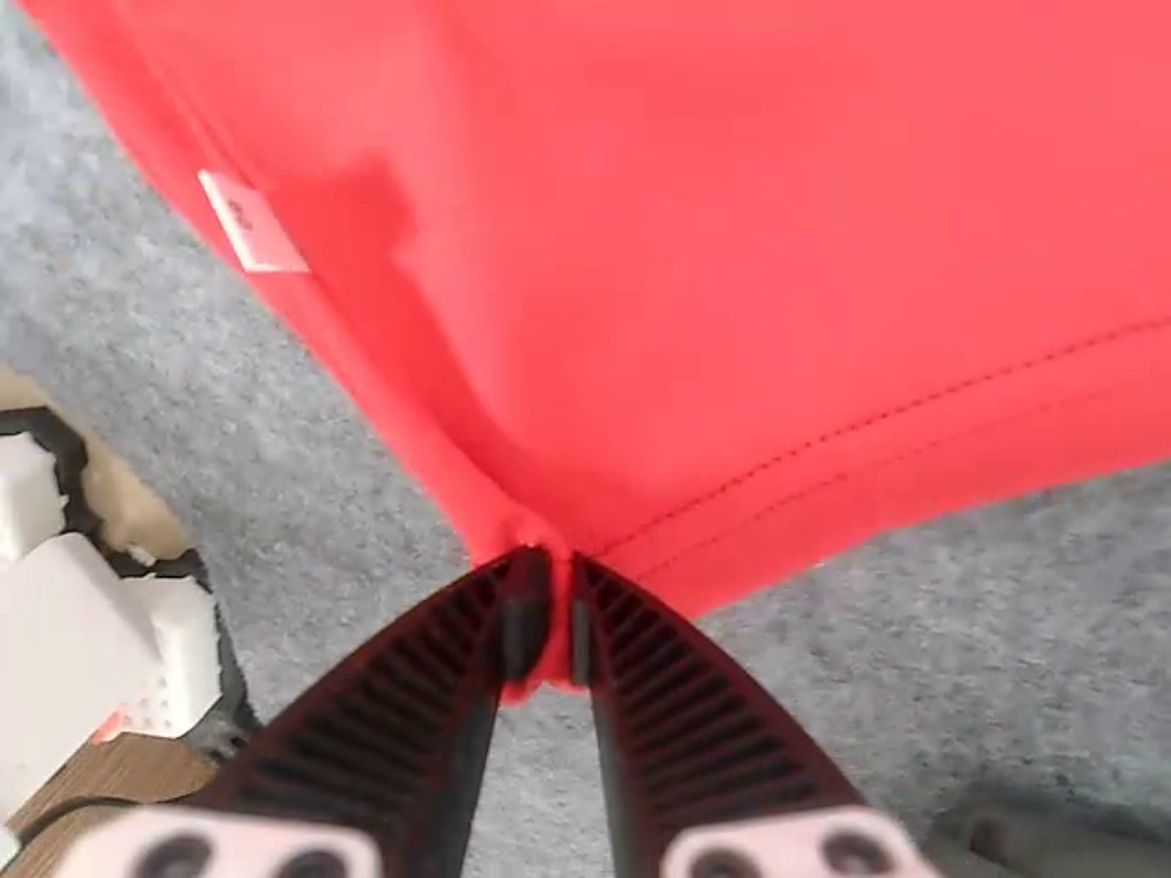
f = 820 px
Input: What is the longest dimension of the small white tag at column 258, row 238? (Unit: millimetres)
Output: 20 millimetres
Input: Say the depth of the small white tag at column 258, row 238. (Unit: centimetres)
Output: 14.5 centimetres
